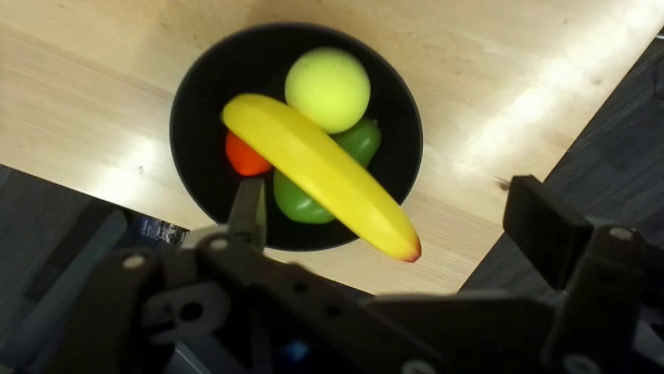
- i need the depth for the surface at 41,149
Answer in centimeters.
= 40.0
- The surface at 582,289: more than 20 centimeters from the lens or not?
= No
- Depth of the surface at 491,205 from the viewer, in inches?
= 16.3
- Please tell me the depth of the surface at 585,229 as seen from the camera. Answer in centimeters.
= 12.3
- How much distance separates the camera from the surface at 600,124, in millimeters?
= 1173
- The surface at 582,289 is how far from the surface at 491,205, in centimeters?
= 34.0
